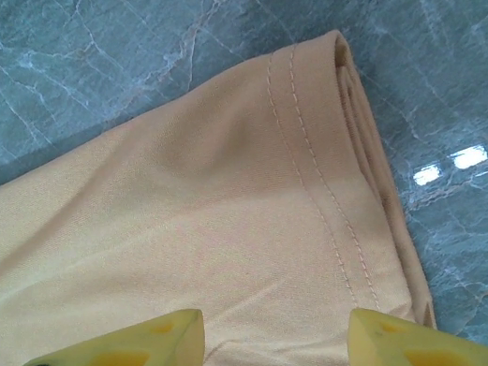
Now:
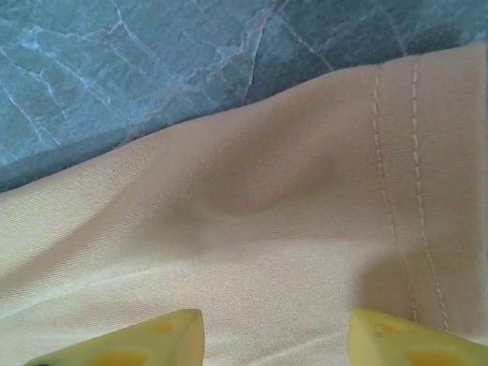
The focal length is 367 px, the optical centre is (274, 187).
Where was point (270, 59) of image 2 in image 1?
[203, 60]
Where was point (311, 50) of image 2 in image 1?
[231, 51]
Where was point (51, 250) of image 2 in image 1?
[45, 230]
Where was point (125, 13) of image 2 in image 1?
[95, 35]
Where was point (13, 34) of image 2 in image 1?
[13, 57]
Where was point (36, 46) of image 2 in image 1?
[30, 65]
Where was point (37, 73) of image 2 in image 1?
[32, 86]
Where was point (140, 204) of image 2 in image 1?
[114, 181]
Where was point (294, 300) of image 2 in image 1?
[244, 256]
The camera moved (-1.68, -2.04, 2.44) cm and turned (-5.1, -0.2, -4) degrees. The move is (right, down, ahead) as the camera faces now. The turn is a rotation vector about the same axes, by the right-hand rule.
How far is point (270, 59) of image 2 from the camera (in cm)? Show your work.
Same point in image 1: (203, 60)
Lens distortion: small
Without the rotation = (203, 60) rotated by (5.1, 0.2, 4) degrees = (212, 17)
Shift in x = 212 - 270 = -58 px
Pixels from centre = 212 - 274 = -62 px
Depth = (focal length * move right - pixels from centre * move ahead) / shift = (367 * (-1.68) - (-62) * 2.44) / (-58) = (-616.56 - (-151.28)) / (-58) = -465.28 / (-58) = 8.0 cm
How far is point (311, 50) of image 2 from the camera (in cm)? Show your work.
Same point in image 1: (231, 51)
Lens distortion: small
Without the rotation = (231, 51) rotated by (5.1, 0.2, 4) degrees = (242, 10)
Shift in x = 242 - 311 = -69 px
Pixels from centre = 242 - 274 = -32 px
Depth = (focal length * move right - pixels from centre * move ahead) / shift = (367 * (-1.68) - (-32) * 2.44) / (-69) = (-616.56 - (-78.08)) / (-69) = -538.48 / (-69) = 7.8 cm
